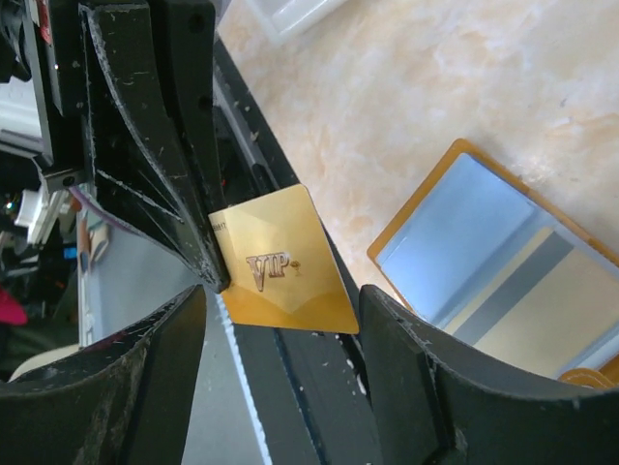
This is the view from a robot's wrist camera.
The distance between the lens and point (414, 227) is 11.1 inches.
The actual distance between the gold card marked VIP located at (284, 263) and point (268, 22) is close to 13.5 inches.
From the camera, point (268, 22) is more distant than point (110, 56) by 10.8 inches.
